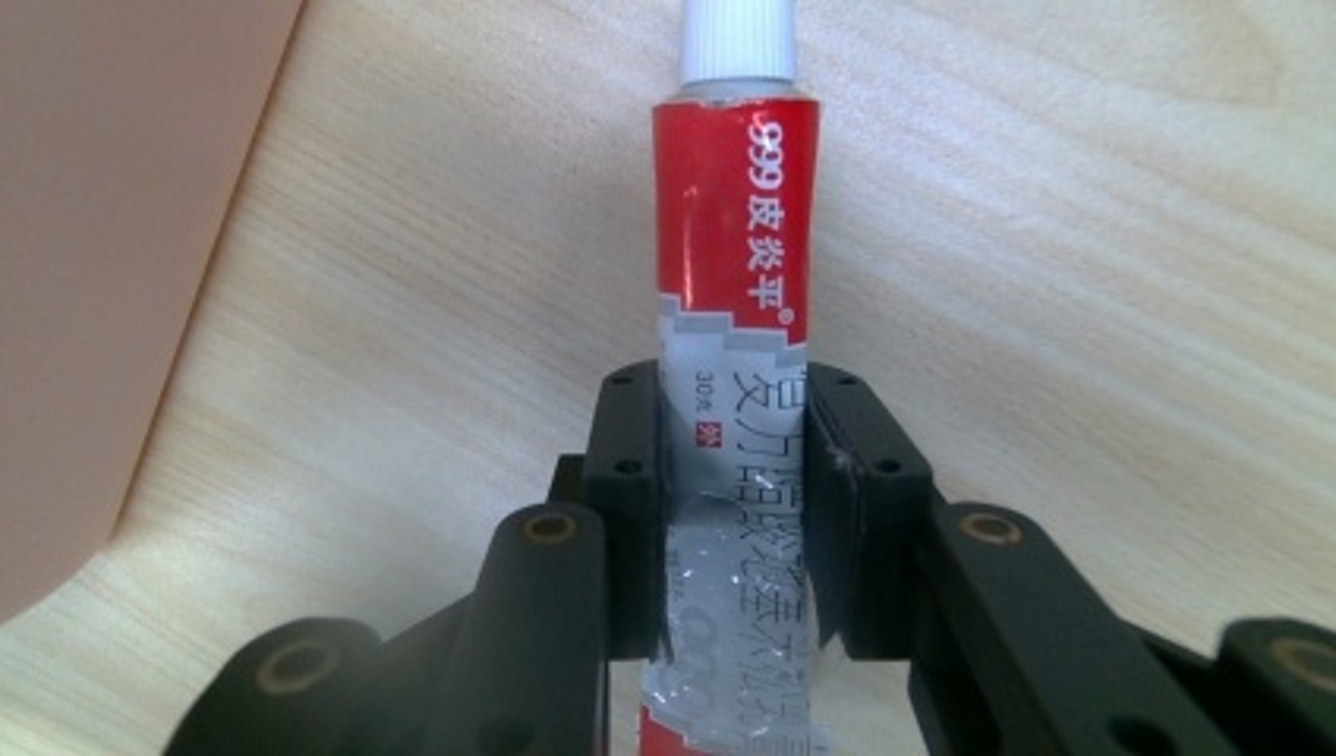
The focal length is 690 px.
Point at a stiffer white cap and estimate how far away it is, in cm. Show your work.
Location: (735, 39)
Edge pixels: (682, 42), (792, 42)
Size in the image = 792 − 682 = 110 px
Real size ≈ 1.3 cm
Distance = focal length × real size ÷ size in the image = 690 × 1.3 ÷ 110 = 8.2 cm
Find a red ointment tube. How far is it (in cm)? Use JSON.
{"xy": [735, 297], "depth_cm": 8.2}
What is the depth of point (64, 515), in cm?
11.5
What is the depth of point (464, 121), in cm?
11.0
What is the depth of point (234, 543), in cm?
13.4
